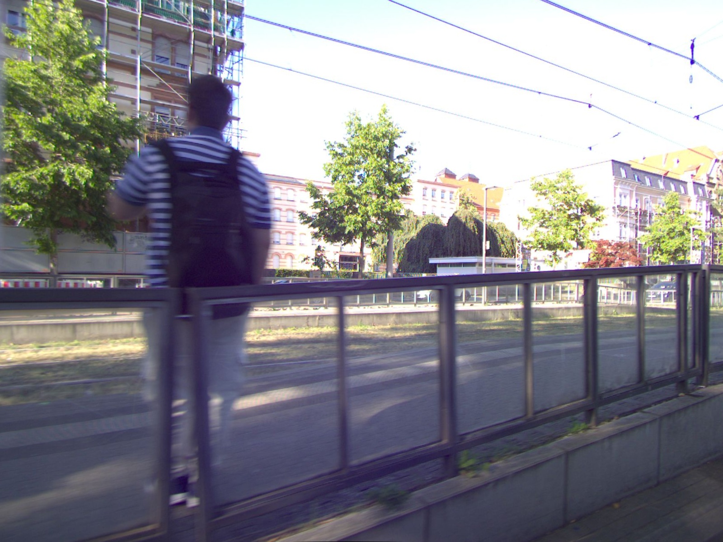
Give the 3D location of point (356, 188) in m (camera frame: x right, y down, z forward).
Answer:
(-0.31, -4.49, 25.15)

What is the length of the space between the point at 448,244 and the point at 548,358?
145 feet

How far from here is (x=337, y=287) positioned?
1845 mm

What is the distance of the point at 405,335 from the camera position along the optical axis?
31.7ft

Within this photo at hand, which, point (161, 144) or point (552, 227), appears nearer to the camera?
point (161, 144)

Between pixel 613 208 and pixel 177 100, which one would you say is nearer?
pixel 177 100

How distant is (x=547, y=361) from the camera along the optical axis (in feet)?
14.0

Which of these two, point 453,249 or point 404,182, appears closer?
point 404,182

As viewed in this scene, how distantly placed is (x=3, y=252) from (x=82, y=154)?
544 centimetres

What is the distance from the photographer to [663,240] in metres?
45.9

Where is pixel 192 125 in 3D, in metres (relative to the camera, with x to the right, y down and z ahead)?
(-0.67, -0.55, 1.74)

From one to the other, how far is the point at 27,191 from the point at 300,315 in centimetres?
1982

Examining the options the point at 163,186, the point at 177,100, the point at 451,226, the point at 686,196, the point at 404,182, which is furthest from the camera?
the point at 686,196

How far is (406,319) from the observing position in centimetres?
1300

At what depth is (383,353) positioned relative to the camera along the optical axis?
7.47 m

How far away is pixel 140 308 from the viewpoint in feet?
4.73

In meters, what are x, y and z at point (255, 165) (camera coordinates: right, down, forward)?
(-0.44, -0.41, 1.81)

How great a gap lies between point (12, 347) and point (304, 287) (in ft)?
26.1

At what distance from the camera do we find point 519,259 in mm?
45843

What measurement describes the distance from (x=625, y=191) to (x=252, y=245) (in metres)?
75.8

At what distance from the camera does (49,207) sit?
18.4 m

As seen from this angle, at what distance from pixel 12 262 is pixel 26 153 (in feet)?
15.5

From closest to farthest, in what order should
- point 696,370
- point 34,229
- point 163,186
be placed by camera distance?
point 163,186
point 696,370
point 34,229
